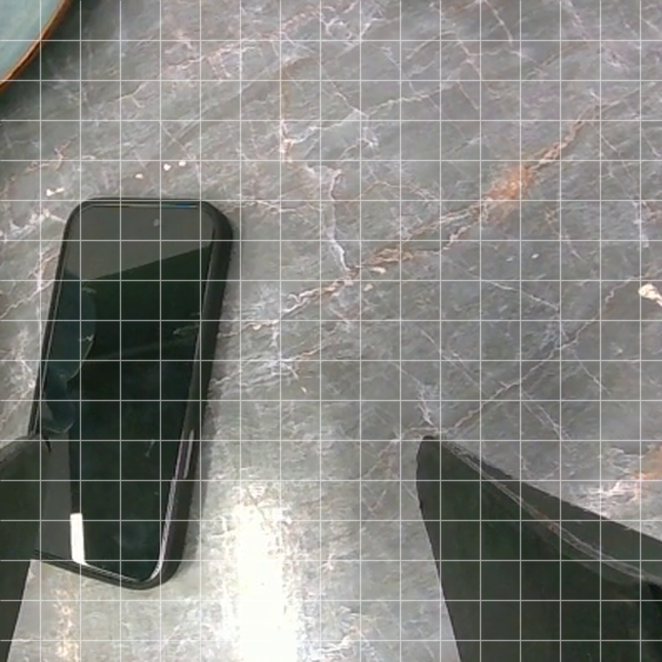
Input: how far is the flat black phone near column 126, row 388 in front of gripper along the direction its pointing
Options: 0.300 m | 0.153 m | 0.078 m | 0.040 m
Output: 0.078 m
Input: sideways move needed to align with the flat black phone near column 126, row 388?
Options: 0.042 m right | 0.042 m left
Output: 0.042 m left
